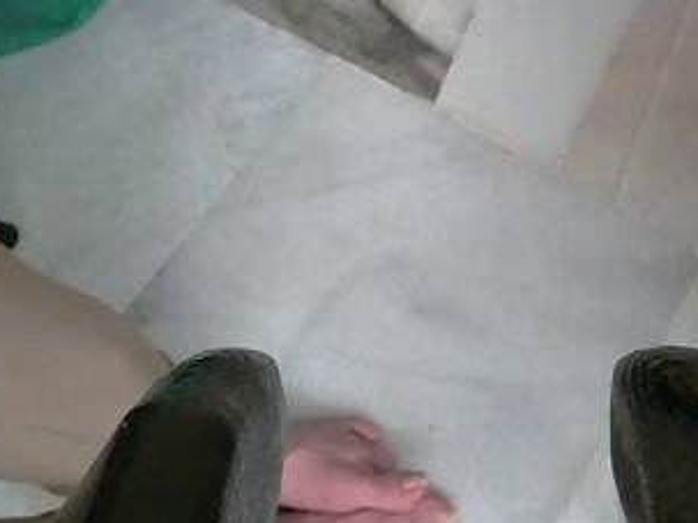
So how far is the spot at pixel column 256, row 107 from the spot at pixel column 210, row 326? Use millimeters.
Looks like 179 mm.
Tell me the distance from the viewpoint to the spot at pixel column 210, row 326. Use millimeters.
I'd estimate 741 mm.
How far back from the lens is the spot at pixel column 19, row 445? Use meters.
Looks like 0.429 m.
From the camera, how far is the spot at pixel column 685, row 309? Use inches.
Approximately 25.6 in.
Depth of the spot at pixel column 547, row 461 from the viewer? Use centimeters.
The spot at pixel column 547, row 461 sits about 64.9 cm away.
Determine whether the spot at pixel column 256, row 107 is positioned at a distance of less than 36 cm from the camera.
no
